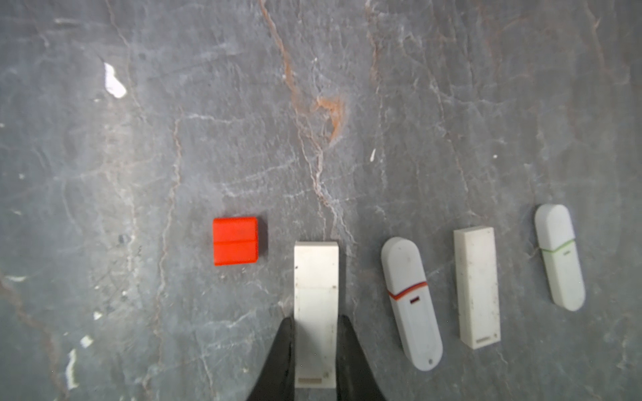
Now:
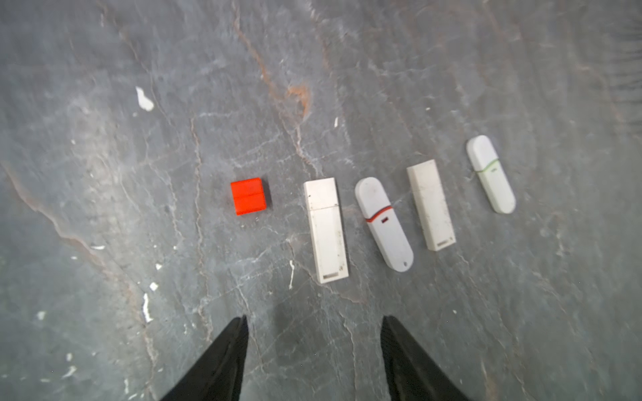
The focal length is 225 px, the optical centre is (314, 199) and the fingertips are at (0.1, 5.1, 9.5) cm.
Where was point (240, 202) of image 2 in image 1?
[221, 249]
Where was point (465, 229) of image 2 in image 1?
[512, 320]
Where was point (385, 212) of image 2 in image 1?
[417, 290]
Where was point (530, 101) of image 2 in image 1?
[625, 167]
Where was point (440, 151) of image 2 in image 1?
[500, 214]
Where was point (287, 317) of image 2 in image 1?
out of view
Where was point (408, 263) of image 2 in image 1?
[433, 361]
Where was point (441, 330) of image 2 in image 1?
out of view
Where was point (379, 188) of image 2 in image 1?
[415, 257]
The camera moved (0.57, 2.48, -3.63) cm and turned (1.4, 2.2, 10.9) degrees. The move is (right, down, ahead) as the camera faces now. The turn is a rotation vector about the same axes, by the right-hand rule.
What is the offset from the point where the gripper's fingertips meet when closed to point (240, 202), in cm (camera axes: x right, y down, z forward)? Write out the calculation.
Match in image 1: (221, 249)
Lens distortion: small
With the camera's turn undone = (221, 249) rotated by (-1.4, -2.2, -10.9) degrees = (222, 274)
Shift in y = 274 − 202 = 72 px
Pixels from centre = 274 − 199 = 75 px
Depth = (focal length × move down − pixels from centre × move ahead) / shift = (225 × 2.48 − 75 × (-3.63)) / 72 = (558 − (-272.25)) / 72 = 830.25 / 72 = 11.5 cm
Right of the camera = (x − centre x) × depth / focal length = (240 − 314) × 11.5 / 225 = -3.8 cm
Down from the camera = (y − centre y) × depth / focal length = (202 − 199) × 11.5 / 225 = 0.2 cm
From the fingertips = (right, down, depth) − fingertips = (-3.8, 0.2, 11.5) − (0.1, 5.1, 9.5) = (-3.9, -4.9, 2.0) cm
Is that point where the fingertips would close? no
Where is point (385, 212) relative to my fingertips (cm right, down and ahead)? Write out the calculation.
Match in image 1: (417, 290)
Lens distortion: small
With the camera's turn undone = (417, 290) rotated by (-1.4, -2.2, -10.9) degrees = (423, 275)
Shift in y = 275 − 212 = 63 px
Pixels from centre = 275 − 199 = 76 px
Depth = (focal length × move down − pixels from centre × move ahead) / shift = (225 × 2.48 − 76 × (-3.63)) / 63 = (558 − (-275.88)) / 63 = 833.88 / 63 = 13.2 cm
Right of the camera = (x − centre x) × depth / focal length = (385 − 314) × 13.2 / 225 = 4.2 cm
Down from the camera = (y − centre y) × depth / focal length = (212 − 199) × 13.2 / 225 = 0.8 cm
From the fingertips = (right, down, depth) − fingertips = (4.2, 0.8, 13.2) − (0.1, 5.1, 9.5) = (4.1, -4.3, 3.7) cm
Is that point where the fingertips would close? no
